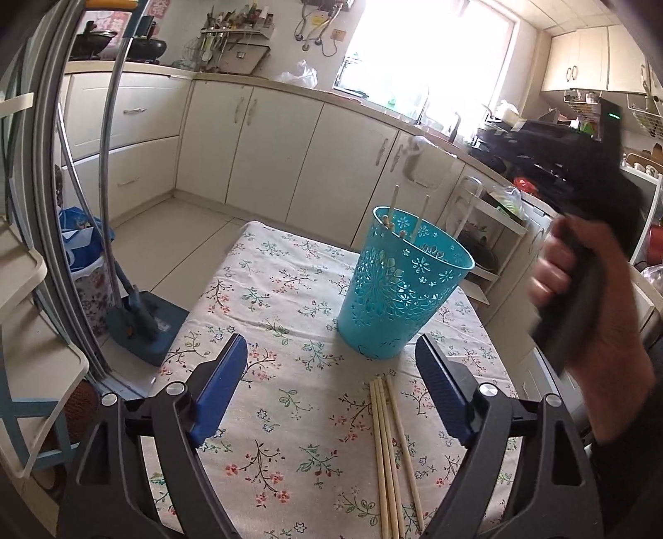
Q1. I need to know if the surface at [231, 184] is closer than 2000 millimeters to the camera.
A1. yes

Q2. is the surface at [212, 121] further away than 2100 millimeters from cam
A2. no

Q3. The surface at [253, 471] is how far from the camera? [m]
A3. about 0.151 meters

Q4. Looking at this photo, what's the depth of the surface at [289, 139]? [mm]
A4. about 1124 millimeters

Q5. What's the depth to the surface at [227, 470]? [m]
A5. about 0.142 meters

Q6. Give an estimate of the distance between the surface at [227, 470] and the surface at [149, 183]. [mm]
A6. about 1398 millimeters

